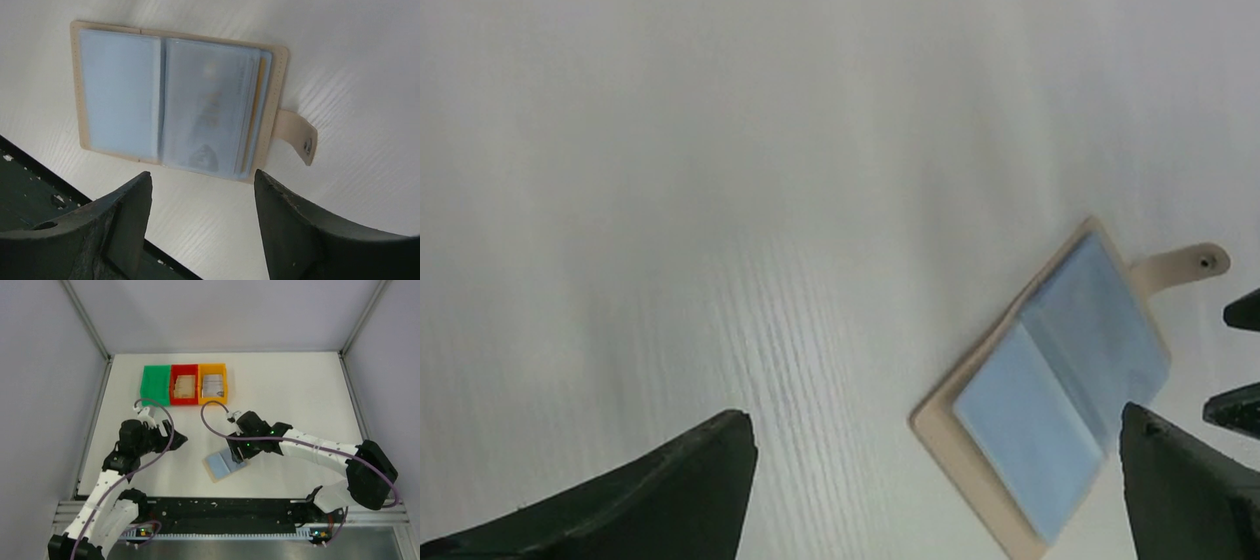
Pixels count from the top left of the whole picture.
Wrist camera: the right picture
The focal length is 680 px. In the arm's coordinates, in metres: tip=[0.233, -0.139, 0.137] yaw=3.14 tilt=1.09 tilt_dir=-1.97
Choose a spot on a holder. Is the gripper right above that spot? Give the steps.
Holder: pixel (1051, 398)
Spot straight below the gripper: (737, 415)
Gap right in the picture ~ 0.156 m
Gap up in the picture ~ 0.005 m
Picture right, in the arm's axes = (cos(yaw), sin(yaw)) = (cos(3.14), sin(3.14)) = (-1.000, 0.002)
Picture up, in the arm's axes = (-sin(yaw), cos(yaw)) = (-0.002, -1.000)
Move = gap right * picture right + gap up * picture up = 0.156 * (-1.000, 0.002) + 0.005 * (-0.002, -1.000) = (-0.156, -0.005) m
Target = tip + move = (0.233, -0.139) + (-0.156, -0.005) = (0.077, -0.144) m
Distance to move = sqrt((-0.156)**2 + (-0.005)**2) = 0.156 m
Lined up (within 0.02 m)? 0.156 >= 0.02, so no
